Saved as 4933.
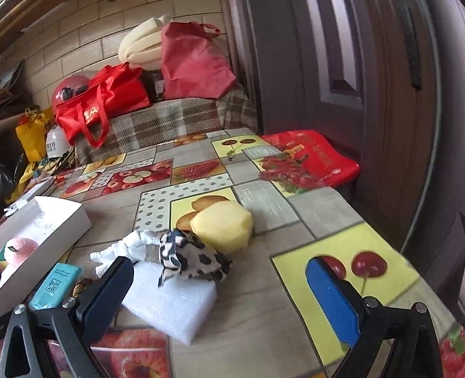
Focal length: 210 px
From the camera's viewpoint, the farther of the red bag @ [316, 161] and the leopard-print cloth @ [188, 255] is the red bag.
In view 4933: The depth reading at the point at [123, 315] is 14.5 cm.
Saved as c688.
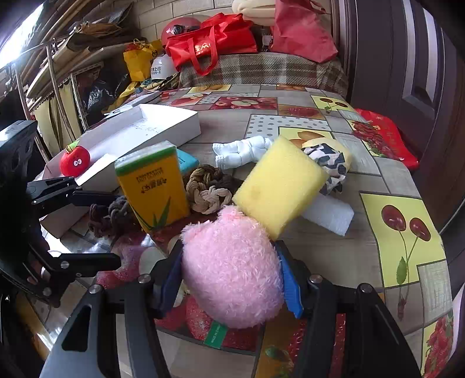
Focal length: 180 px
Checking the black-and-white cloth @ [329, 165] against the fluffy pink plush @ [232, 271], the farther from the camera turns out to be the black-and-white cloth.
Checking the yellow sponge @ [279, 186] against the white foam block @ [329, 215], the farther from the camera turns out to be the white foam block.
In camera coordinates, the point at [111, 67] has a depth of 86.4 cm.
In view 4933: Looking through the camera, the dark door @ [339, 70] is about 48.0 cm away.
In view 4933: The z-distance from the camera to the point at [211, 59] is 61.4 cm.
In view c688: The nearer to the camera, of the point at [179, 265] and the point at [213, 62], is the point at [179, 265].
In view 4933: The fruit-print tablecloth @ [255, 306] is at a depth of 14.9 cm.
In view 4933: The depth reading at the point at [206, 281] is 15.6 cm.
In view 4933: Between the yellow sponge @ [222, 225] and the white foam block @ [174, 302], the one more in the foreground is the white foam block.
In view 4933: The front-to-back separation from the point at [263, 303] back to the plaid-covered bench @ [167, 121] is 54.4 cm.
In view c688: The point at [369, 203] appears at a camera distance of 16.3 cm.
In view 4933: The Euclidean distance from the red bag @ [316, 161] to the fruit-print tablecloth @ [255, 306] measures 53.1 cm.
